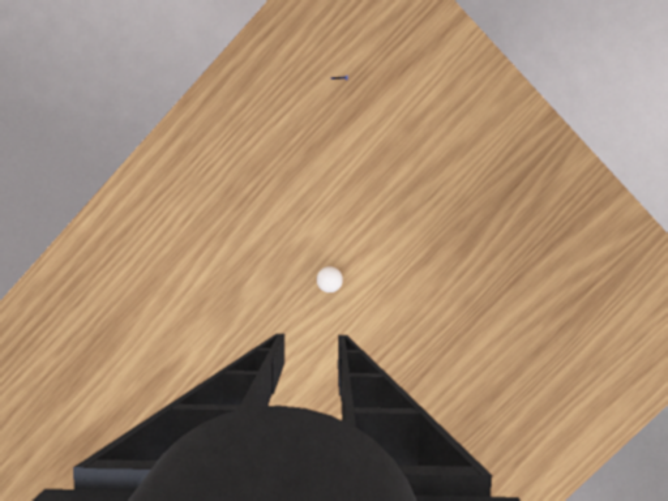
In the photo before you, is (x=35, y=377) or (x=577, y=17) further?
(x=577, y=17)

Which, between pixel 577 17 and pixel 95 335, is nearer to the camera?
pixel 95 335

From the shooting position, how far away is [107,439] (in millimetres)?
482

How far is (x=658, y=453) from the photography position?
4.236 ft

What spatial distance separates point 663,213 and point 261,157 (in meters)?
1.649

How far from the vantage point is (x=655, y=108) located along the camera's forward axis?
1155mm

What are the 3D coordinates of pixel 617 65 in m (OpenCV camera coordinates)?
(1.114, -0.725, 1.137)

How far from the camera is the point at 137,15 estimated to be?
1.080 meters

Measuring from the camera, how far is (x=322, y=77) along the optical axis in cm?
43.8

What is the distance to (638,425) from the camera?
50.2 centimetres

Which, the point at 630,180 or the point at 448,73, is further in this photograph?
the point at 630,180

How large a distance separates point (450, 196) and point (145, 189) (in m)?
0.476

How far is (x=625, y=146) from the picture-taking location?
1.166m

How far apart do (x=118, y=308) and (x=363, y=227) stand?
41.2 cm

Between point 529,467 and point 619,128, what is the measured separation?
4.426 ft

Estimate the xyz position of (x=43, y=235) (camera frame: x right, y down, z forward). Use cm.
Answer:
(-114.6, -5.9, 114.4)

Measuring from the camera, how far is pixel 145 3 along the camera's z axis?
107.7 centimetres
